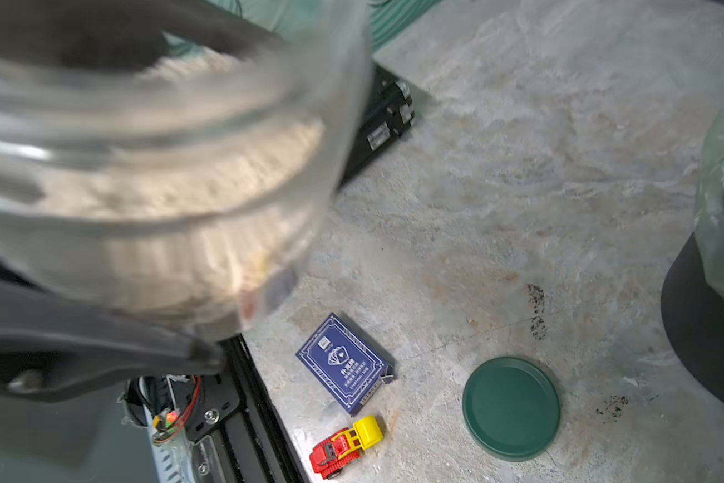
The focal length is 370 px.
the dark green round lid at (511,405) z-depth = 33.1 cm
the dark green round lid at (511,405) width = 8.0 cm
